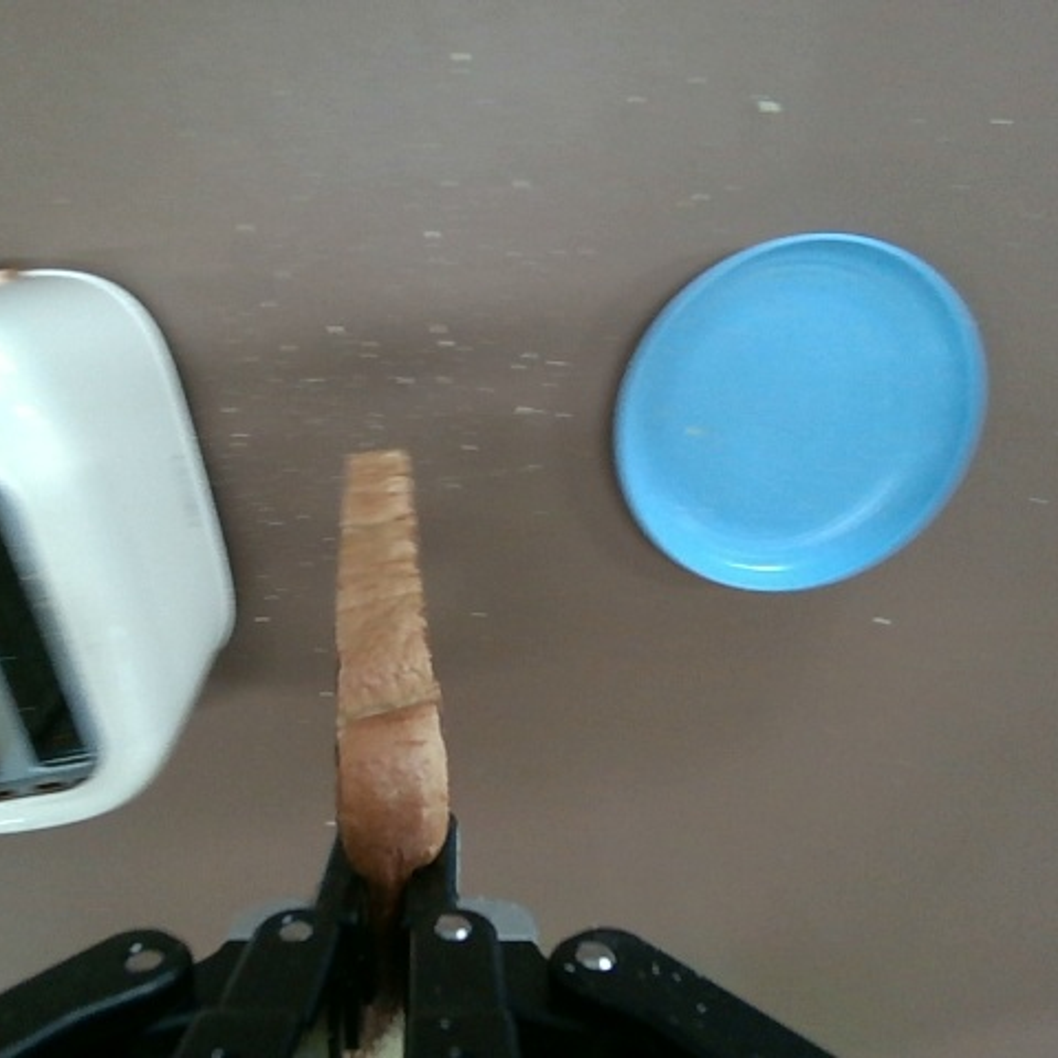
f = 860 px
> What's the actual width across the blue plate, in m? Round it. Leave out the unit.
0.20
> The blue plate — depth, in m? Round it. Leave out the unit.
0.47
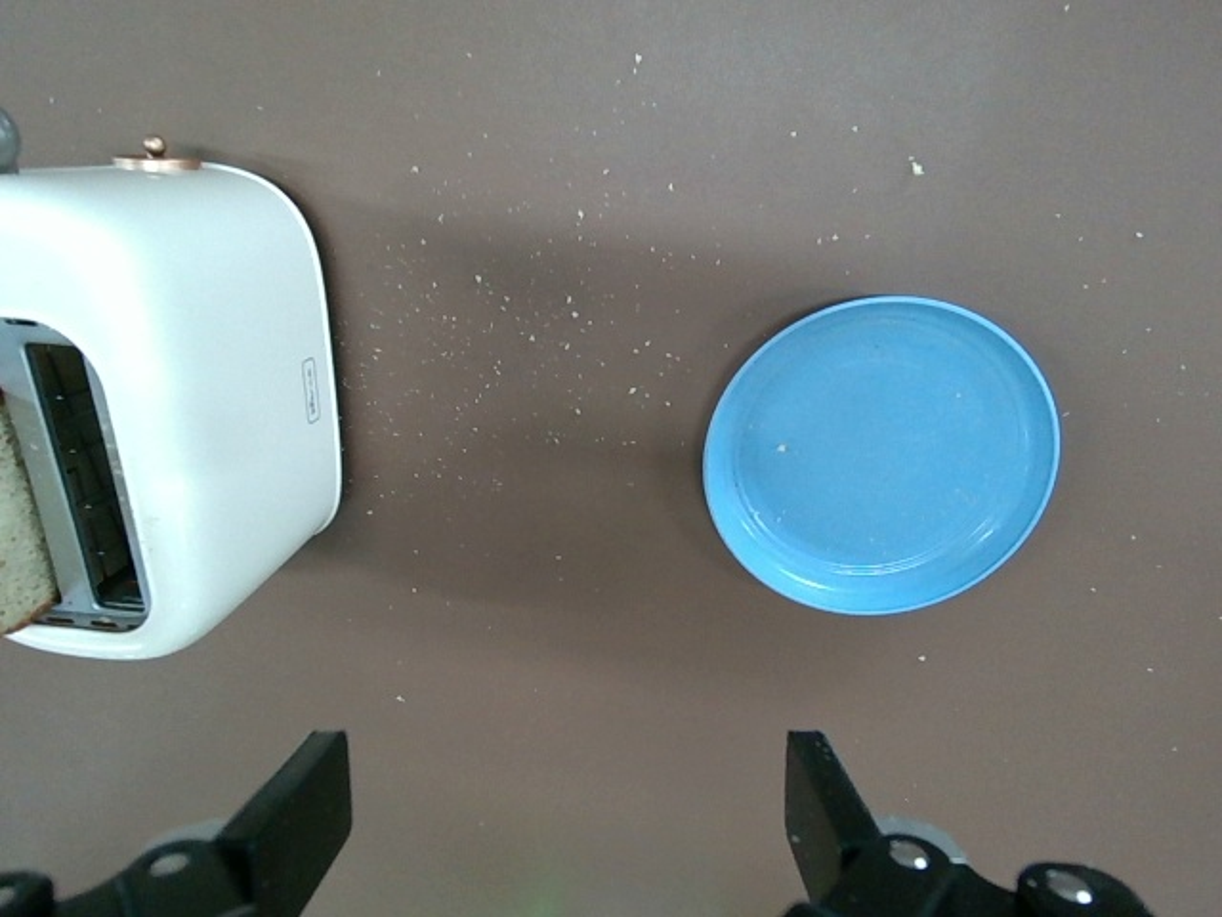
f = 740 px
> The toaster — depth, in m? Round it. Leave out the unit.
0.31
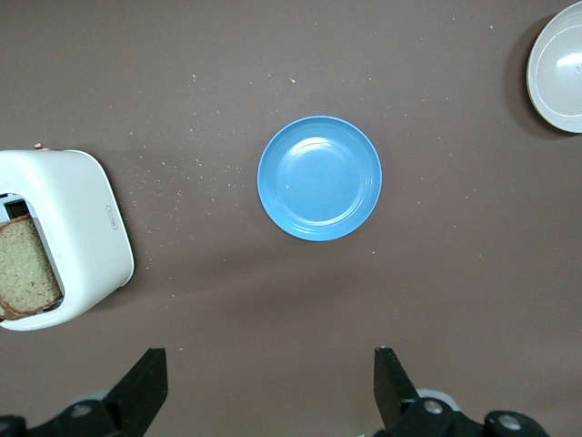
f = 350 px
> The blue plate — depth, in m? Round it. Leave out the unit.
0.57
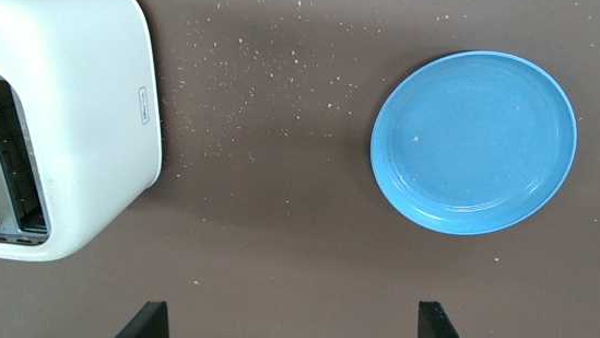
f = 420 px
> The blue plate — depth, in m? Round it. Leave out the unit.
0.43
